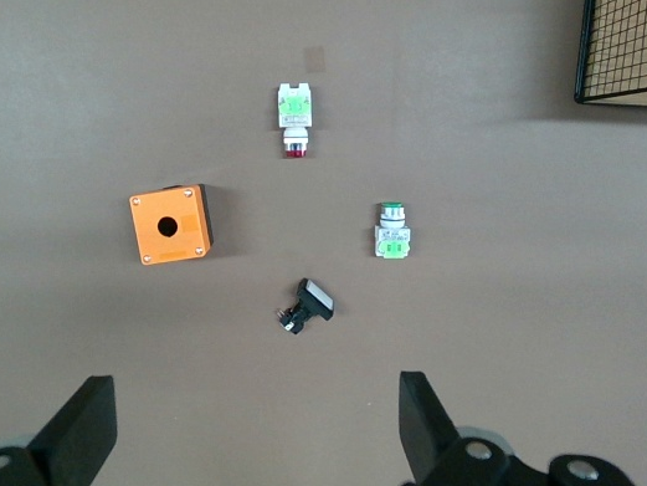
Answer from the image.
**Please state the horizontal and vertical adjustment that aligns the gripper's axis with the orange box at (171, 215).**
11.9 cm left, then 1.7 cm up

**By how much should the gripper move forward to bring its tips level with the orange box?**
36.1 cm

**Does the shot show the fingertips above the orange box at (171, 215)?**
no

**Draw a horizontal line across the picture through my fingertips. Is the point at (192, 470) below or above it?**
below

